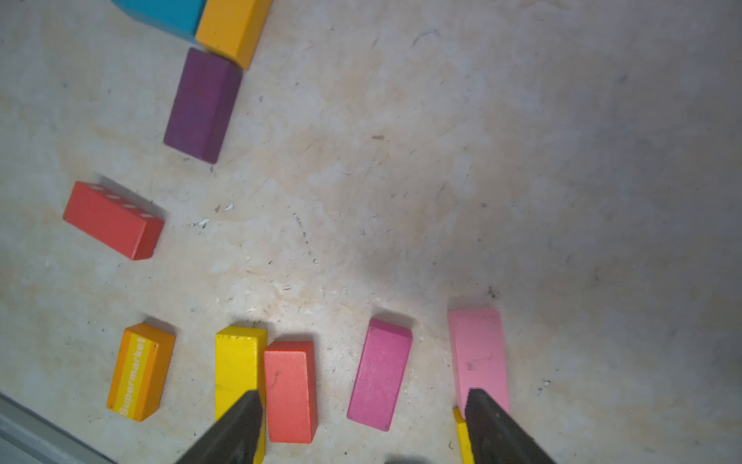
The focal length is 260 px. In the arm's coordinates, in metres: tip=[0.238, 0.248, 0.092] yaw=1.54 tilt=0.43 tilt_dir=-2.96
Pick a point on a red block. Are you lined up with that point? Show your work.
Red block: at (289, 391)
Where the gripper would land: (378, 326)
Offset right in the image ≈ -0.057 m
Offset up in the image ≈ -0.042 m
Image right, in the arm's axes = (cos(yaw), sin(yaw)) = (cos(1.54), sin(1.54)) = (0.031, 1.000)
Image up, in the arm's axes = (-sin(yaw), cos(yaw)) = (-1.000, 0.031)
Move = offset right · image right + offset up · image up = -0.057 · (0.031, 1.000) + (-0.042) · (-1.000, 0.031) = (0.040, -0.058) m
Goal = tip + move = (0.238, 0.248) + (0.040, -0.058) = (0.278, 0.190) m
Distance to move = √(0.040² + (-0.058)²) = 0.070 m
Lined up (within 0.02 m)? 0.070 ≥ 0.02, so no
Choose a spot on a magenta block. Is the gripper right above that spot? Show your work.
Magenta block: at (379, 373)
Where the gripper would land: (378, 326)
Offset right in the image ≈ 0.001 m
Offset up in the image ≈ -0.027 m
Image right, in the arm's axes = (cos(yaw), sin(yaw)) = (cos(1.54), sin(1.54)) = (0.031, 1.000)
Image up, in the arm's axes = (-sin(yaw), cos(yaw)) = (-1.000, 0.031)
Move = offset right · image right + offset up · image up = 0.001 · (0.031, 1.000) + (-0.027) · (-1.000, 0.031) = (0.027, 0.000) m
Goal = tip + move = (0.238, 0.248) + (0.027, 0.000) = (0.265, 0.248) m
Distance to move = √(0.027² + 0.000²) = 0.027 m
Lined up (within 0.02 m)? 0.027 ≥ 0.02, so no
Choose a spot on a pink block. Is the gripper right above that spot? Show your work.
Pink block: at (478, 354)
Where the gripper would land: (378, 326)
Offset right in the image ≈ 0.059 m
Offset up in the image ≈ -0.013 m
Image right, in the arm's axes = (cos(yaw), sin(yaw)) = (cos(1.54), sin(1.54)) = (0.031, 1.000)
Image up, in the arm's axes = (-sin(yaw), cos(yaw)) = (-1.000, 0.031)
Move = offset right · image right + offset up · image up = 0.059 · (0.031, 1.000) + (-0.013) · (-1.000, 0.031) = (0.015, 0.059) m
Goal = tip + move = (0.238, 0.248) + (0.015, 0.059) = (0.253, 0.307) m
Distance to move = √(0.015² + 0.059²) = 0.061 m
Lined up (within 0.02 m)? 0.061 ≥ 0.02, so no
